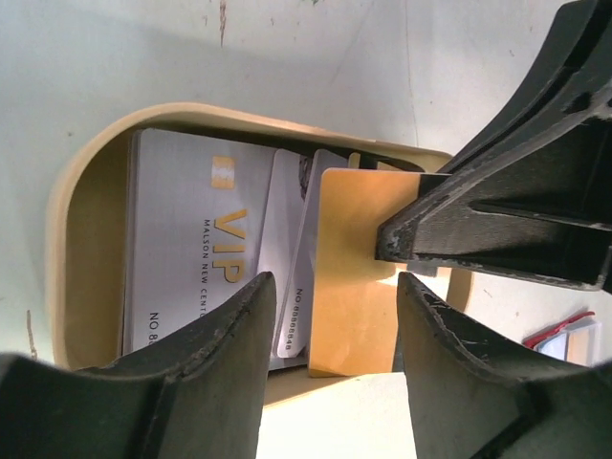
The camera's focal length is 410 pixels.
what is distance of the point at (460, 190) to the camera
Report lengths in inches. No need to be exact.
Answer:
5 inches
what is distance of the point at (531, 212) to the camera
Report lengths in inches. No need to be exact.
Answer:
5 inches
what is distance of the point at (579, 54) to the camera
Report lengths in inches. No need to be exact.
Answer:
5 inches
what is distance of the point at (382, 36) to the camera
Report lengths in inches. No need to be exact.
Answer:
9 inches
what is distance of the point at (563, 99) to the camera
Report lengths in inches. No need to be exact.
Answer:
5 inches
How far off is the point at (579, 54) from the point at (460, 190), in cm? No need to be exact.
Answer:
7 centimeters
